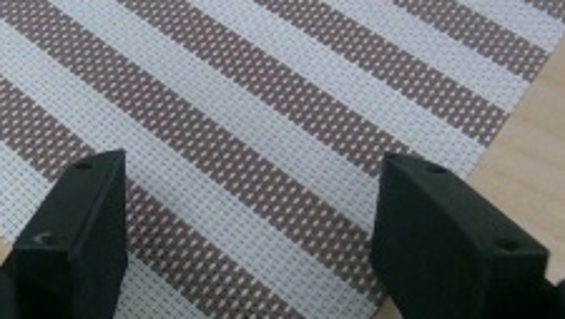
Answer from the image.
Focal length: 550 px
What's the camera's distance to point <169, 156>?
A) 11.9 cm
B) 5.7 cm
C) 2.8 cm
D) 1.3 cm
A
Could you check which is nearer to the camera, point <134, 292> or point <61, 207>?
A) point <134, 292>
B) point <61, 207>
B
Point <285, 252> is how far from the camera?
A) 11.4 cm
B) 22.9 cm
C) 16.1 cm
A
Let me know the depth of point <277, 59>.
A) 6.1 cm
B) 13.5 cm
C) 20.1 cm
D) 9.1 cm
B
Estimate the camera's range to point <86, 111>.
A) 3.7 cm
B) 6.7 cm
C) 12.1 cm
C
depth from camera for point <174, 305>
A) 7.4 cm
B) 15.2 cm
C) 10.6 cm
C
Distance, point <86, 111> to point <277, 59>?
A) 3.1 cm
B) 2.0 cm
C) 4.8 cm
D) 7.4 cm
C
